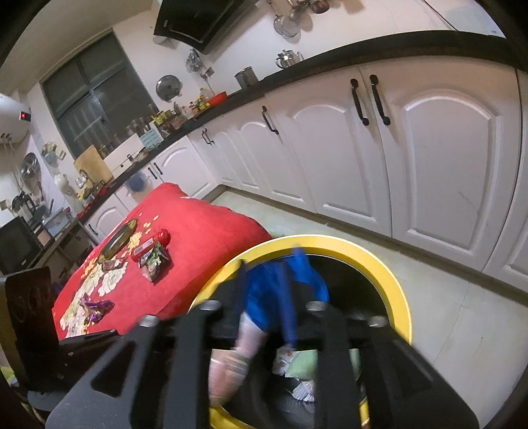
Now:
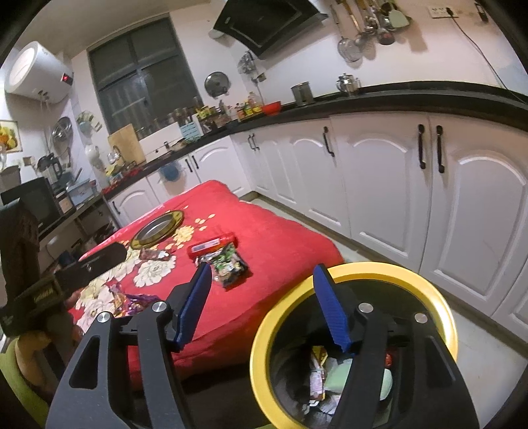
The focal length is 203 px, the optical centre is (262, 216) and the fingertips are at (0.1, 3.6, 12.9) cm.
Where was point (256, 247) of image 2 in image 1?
[182, 240]
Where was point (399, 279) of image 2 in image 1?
[326, 249]
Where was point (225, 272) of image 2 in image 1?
[152, 268]
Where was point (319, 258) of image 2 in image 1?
[238, 239]
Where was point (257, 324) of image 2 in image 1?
[185, 313]
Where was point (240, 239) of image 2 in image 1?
[171, 234]
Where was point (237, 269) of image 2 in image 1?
[158, 263]
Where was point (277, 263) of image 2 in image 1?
[196, 251]
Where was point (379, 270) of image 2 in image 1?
[303, 242]
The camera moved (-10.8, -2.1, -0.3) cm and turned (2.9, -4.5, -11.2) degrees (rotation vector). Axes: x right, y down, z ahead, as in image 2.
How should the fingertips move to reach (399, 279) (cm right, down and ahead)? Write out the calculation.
Match in image 1: (326, 249)
Lens distortion: too large to triangulate
Estimated depth ≈ 23.7 cm
Right of the camera ≈ 20.0 cm
Down from the camera ≈ 9.2 cm
Offset = (right, down, depth) − fingertips = (20.0, 9.2, 23.7) − (0.1, 3.6, 12.9) = (19.9, 5.6, 10.8) cm
Between the fingers? no
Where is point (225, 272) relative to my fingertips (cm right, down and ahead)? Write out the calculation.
Match in image 1: (152, 268)
Lens distortion: too large to triangulate
Estimated depth ≈ 29.2 cm
Right of the camera ≈ -5.6 cm
Down from the camera ≈ 8.3 cm
Offset = (right, down, depth) − fingertips = (-5.6, 8.3, 29.2) − (0.1, 3.6, 12.9) = (-5.7, 4.7, 16.3) cm
Between the fingers? no
